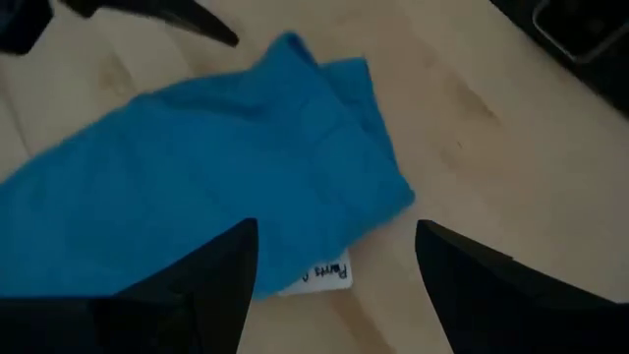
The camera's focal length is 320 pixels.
[request] On which side of the gripper does the blue garment at [258, 143] appear in the picture, right or left?
[reply] left
[request] In the picture, does the path from the white tag to the blue garment at [258, 143] go down or up?
[reply] up
